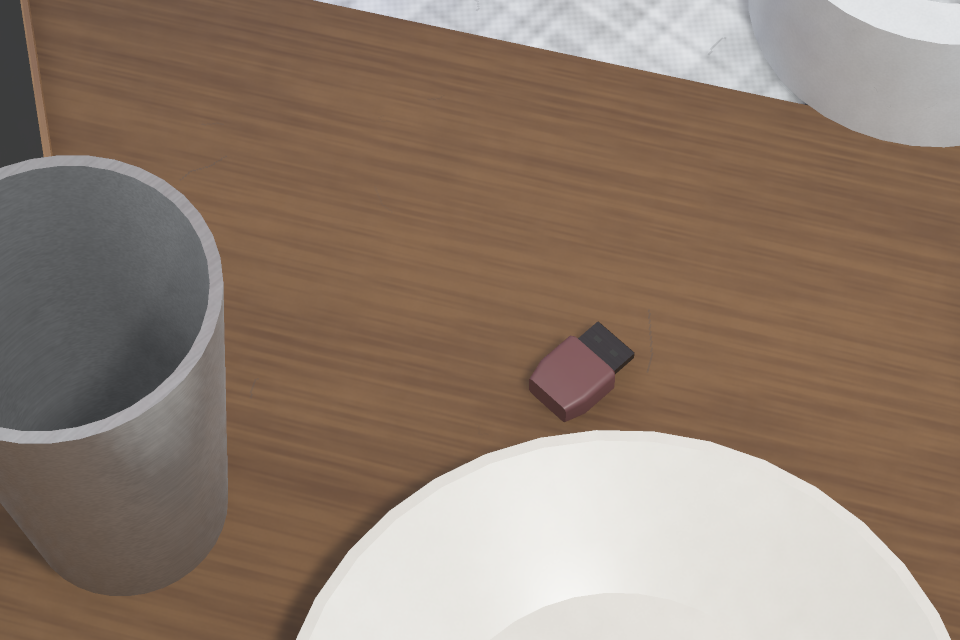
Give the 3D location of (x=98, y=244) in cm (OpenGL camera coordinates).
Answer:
(-9.2, 1.8, -50.9)

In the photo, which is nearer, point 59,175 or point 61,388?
point 59,175

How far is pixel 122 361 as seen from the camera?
548 mm

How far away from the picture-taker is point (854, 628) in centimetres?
52.6

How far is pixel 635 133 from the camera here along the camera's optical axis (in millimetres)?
621

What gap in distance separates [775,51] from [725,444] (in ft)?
0.420

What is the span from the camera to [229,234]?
0.605 m

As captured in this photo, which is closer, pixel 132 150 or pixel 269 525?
pixel 269 525

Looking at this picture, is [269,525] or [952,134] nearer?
[269,525]

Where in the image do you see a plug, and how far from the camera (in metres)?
(579, 372), 0.570 metres

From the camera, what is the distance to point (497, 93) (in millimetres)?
629

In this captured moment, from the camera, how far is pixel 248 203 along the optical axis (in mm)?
610

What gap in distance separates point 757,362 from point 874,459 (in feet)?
0.137

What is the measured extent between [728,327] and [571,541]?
0.083m

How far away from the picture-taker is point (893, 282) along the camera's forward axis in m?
0.594

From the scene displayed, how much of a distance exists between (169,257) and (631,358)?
0.140 m

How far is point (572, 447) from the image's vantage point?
1.781ft

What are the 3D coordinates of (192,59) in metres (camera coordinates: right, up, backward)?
(-0.086, 0.078, -0.637)
